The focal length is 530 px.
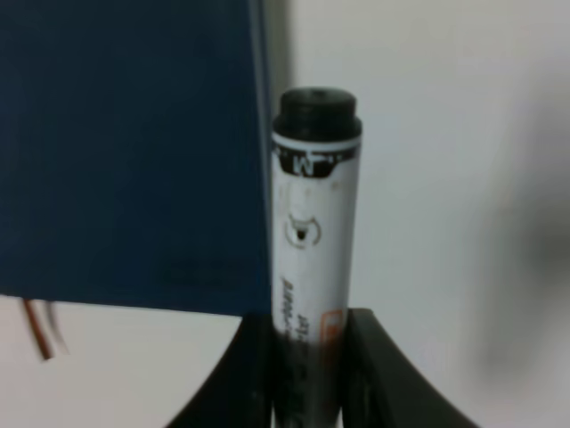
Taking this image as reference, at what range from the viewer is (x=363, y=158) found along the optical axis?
23.3 cm

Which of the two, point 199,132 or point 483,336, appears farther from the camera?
point 483,336

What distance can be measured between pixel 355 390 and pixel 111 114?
0.167 meters

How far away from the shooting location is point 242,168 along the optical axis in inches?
8.83

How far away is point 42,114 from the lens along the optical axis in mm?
234

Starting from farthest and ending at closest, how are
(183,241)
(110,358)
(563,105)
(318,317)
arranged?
(110,358) > (183,241) > (563,105) > (318,317)

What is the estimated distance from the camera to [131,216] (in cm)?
24.4

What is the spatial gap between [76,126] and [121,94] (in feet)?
0.089

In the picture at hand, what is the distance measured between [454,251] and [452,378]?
0.069m

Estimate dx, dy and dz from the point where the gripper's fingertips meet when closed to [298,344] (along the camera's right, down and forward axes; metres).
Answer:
(-0.002, -0.006, -0.017)

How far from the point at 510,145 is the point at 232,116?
0.372 feet

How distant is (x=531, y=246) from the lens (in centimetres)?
23.6

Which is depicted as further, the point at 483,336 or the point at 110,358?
the point at 110,358

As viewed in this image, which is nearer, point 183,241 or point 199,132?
point 199,132

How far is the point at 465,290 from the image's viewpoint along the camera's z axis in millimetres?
249

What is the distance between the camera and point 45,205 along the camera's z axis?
253 millimetres

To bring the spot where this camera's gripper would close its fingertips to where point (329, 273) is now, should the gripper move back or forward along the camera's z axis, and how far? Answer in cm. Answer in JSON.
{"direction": "back", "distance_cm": 2.4}

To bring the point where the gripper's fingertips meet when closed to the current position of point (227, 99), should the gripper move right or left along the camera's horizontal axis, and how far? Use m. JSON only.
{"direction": "left", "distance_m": 0.027}

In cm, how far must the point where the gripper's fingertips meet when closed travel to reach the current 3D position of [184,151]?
13.0

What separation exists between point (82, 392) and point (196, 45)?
0.732 ft

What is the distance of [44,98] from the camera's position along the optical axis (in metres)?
0.230

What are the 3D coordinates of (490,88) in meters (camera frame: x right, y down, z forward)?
(0.082, -0.051, 0.214)

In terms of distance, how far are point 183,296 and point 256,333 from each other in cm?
16.0

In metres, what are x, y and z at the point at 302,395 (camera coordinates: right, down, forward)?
(0.004, 0.036, 0.108)

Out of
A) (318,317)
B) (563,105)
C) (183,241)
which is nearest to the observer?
(318,317)

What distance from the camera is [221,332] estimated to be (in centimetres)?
28.7

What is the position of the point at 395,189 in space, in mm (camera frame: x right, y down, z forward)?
(50, -12, 236)
